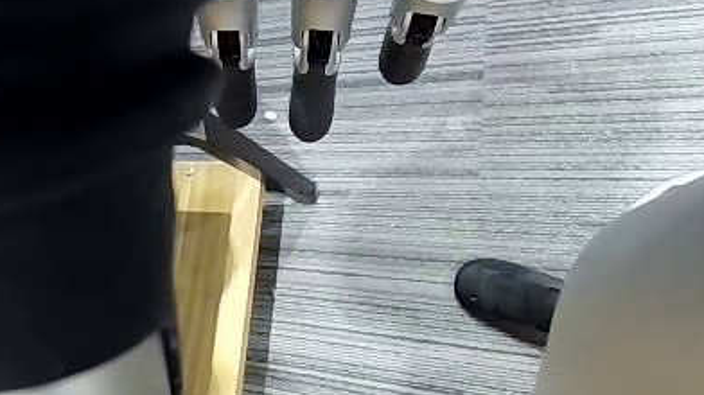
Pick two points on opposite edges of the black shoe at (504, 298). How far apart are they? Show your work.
True size ≈ 6.4 cm
Opposite edges: (495, 327), (516, 264)
Apparent size = sqrt((516 - 495)^2 + (327 - 264)^2) = 66 px
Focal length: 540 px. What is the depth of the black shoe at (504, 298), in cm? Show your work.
Distance = focal length * true size / apparent size = 540 * 6.4 / 66 = 52.4 cm
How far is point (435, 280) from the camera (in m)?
0.56
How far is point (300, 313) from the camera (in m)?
0.61
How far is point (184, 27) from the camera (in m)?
0.05
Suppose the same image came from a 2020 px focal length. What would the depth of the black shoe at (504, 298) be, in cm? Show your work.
Distance = focal length * true size / apparent size = 2020 * 6.4 / 66 = 195.9 cm
